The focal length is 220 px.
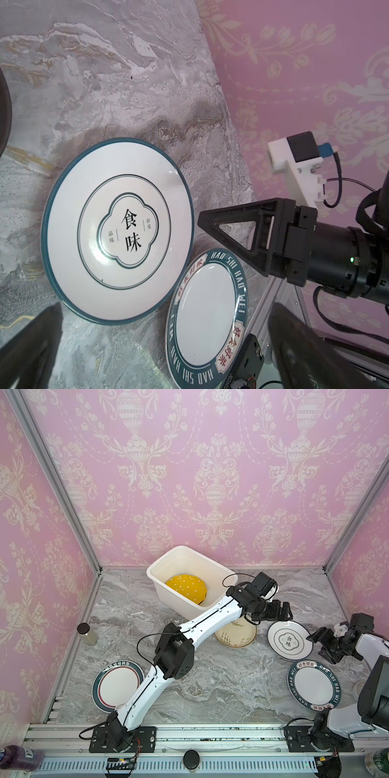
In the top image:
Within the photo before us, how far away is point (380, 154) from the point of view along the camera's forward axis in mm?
378

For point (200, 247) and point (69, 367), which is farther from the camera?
point (200, 247)

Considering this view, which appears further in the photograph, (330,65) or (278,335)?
(330,65)

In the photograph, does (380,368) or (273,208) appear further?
(380,368)

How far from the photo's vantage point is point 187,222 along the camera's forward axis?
11.56 inches

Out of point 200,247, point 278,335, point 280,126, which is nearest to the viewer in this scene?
point 278,335

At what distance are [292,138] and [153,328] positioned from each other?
263 mm

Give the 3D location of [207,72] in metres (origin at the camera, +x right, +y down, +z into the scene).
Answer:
(0.019, -0.184, 0.357)

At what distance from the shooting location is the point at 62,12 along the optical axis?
194mm

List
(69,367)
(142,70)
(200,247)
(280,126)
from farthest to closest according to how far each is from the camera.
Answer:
(280,126)
(200,247)
(142,70)
(69,367)

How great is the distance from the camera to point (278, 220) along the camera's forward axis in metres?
0.202

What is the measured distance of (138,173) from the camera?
0.816 feet

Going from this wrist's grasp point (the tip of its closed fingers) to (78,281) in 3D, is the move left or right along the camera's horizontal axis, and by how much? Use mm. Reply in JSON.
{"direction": "left", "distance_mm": 95}

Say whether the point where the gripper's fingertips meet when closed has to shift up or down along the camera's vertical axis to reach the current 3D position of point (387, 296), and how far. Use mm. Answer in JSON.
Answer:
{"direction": "down", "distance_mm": 31}

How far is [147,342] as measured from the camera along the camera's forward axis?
0.261 meters

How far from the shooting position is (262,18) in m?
0.362

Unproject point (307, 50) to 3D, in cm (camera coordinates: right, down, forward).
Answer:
(16.8, -20.5, 35.6)

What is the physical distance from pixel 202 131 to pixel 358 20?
235mm

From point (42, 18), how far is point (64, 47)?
1.01 inches

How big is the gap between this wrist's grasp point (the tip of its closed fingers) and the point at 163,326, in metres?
0.217

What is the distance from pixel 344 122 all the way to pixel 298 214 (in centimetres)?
25.5

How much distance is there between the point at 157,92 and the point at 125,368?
0.310 meters

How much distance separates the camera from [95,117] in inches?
8.58

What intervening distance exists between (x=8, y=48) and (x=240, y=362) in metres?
0.497

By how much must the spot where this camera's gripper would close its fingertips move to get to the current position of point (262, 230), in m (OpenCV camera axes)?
(0.074, -0.018, 0.117)

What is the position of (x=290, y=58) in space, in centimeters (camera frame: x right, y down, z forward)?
(15.1, -20.3, 37.0)

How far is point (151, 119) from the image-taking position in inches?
10.73
